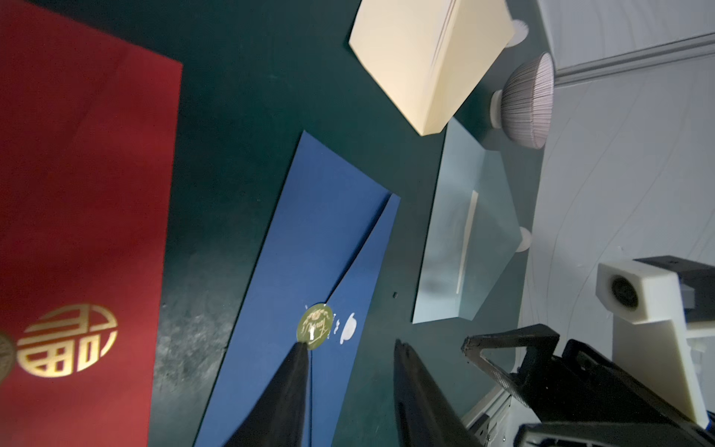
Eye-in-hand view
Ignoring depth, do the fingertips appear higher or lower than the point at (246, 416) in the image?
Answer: Higher.
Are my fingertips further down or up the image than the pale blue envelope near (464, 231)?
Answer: Down.
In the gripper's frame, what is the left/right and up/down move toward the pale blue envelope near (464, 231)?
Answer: 14.6 centimeters right, 7.9 centimeters down.
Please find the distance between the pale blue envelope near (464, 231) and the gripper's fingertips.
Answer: 27.7 centimeters.
